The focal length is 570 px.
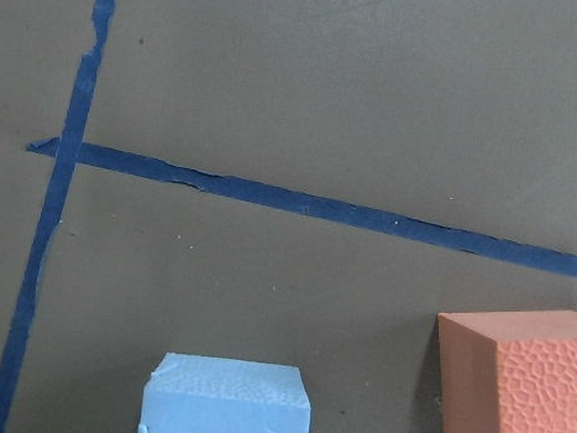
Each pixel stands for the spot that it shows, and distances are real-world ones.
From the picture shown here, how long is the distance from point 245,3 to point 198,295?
0.136 meters

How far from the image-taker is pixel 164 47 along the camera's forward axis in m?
0.258

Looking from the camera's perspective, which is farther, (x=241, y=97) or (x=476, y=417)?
(x=241, y=97)

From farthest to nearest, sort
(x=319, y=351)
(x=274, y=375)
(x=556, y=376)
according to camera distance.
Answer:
(x=319, y=351), (x=274, y=375), (x=556, y=376)

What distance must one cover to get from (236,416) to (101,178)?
12.2cm

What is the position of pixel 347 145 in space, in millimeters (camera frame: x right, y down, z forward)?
(27, -33, 263)

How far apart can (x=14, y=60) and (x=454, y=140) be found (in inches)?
8.14

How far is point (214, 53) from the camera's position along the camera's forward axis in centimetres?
26.0

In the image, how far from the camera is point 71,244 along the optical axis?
0.255 m

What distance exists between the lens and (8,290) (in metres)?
0.254

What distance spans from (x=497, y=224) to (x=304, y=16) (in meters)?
0.130

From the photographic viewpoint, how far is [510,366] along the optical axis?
8.02 inches

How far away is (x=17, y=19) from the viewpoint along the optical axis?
25.4 centimetres

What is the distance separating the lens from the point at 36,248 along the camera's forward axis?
0.254m

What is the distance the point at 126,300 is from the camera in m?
0.257

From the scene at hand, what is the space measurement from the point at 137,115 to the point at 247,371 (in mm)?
124

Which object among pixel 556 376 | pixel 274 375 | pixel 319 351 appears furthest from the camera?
pixel 319 351

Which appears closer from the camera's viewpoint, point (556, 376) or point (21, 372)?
point (556, 376)

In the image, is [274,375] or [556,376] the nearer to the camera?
[556,376]

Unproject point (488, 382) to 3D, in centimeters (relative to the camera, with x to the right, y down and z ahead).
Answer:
(7.0, 5.8, 21.0)

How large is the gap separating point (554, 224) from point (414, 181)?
66 millimetres

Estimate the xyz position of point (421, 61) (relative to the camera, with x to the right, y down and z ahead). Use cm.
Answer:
(6.2, -7.2, 26.5)

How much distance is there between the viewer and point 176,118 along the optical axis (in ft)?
0.848
